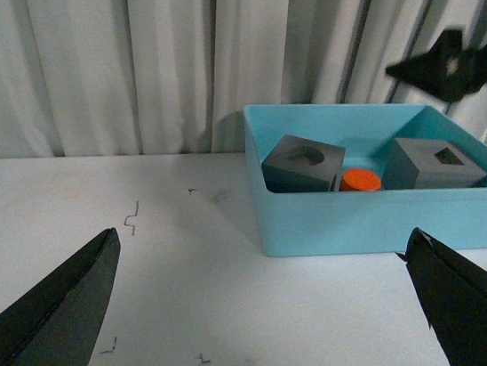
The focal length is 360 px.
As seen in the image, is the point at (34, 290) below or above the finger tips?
below
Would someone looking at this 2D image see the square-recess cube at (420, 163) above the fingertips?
yes
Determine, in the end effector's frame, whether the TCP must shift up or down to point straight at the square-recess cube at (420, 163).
down
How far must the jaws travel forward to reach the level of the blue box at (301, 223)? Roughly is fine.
about 0.23 m
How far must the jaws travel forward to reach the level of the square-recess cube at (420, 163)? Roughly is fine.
about 0.32 m
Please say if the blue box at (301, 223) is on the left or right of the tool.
right
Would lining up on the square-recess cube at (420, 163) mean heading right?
yes
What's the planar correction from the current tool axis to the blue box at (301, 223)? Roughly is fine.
right by 0.08 m; down by 0.19 m
